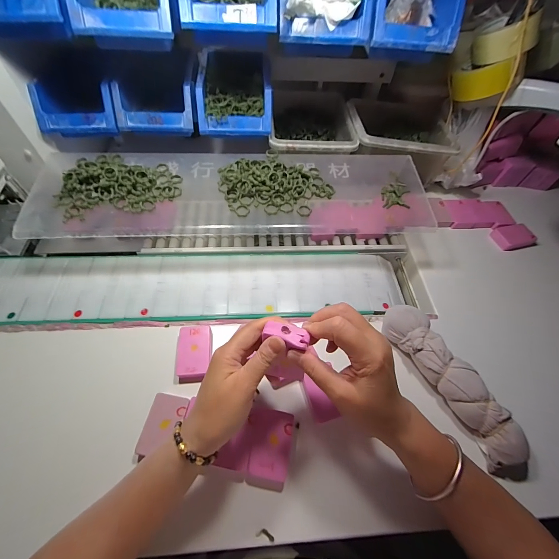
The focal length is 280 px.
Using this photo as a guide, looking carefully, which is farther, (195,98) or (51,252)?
(51,252)

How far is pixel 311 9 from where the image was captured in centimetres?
35.3

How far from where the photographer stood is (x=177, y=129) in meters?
0.458

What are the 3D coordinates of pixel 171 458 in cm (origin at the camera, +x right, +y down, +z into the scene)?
(-9.3, 15.4, 23.7)

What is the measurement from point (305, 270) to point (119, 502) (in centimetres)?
36.3

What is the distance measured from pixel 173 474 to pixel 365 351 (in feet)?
0.634

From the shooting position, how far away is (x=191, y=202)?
560 mm

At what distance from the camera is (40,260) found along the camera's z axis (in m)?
0.449

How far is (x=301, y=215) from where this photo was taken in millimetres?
414

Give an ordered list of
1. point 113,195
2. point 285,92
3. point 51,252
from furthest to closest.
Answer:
point 285,92
point 51,252
point 113,195

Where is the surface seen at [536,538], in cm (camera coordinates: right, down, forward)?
(23.2, 23.3, 25.4)

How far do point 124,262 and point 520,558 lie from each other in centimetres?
58.1

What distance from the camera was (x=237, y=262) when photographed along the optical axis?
0.475 meters

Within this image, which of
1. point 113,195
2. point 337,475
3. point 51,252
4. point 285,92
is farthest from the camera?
point 285,92

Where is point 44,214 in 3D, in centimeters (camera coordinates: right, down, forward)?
(-33.9, -9.4, 39.4)

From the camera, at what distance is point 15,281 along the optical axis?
42.8cm

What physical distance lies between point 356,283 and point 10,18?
57.6 centimetres

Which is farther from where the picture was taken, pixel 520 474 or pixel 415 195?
pixel 415 195

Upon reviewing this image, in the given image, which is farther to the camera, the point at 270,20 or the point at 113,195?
the point at 113,195

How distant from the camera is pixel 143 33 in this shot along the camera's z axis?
0.350 metres

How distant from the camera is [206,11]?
343 mm

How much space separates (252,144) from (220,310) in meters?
0.453

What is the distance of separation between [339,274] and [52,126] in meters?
0.527
